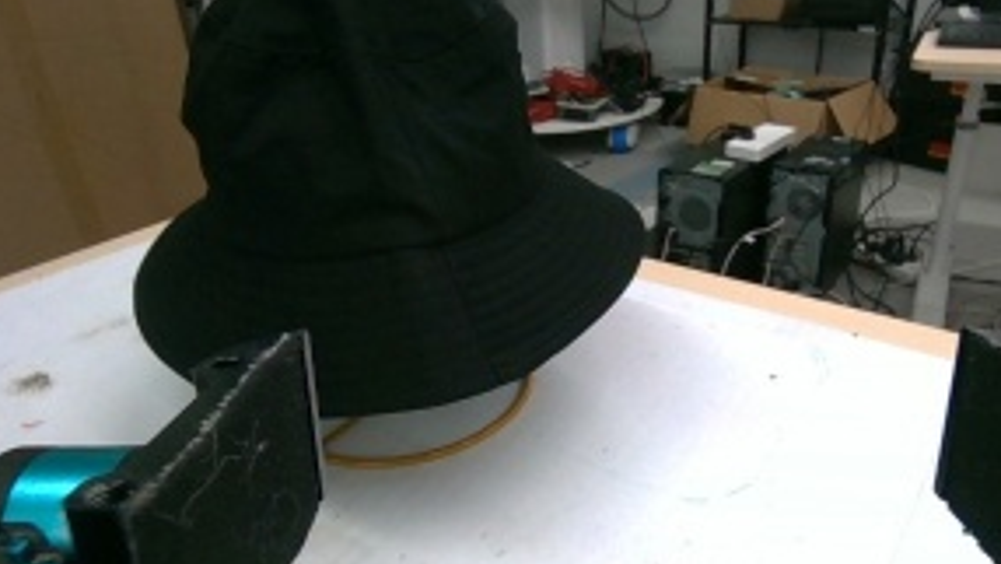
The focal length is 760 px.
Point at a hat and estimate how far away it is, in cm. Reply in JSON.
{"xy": [393, 232], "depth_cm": 31.6}
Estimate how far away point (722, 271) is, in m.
1.79
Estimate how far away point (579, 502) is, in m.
0.37
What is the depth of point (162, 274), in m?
0.39
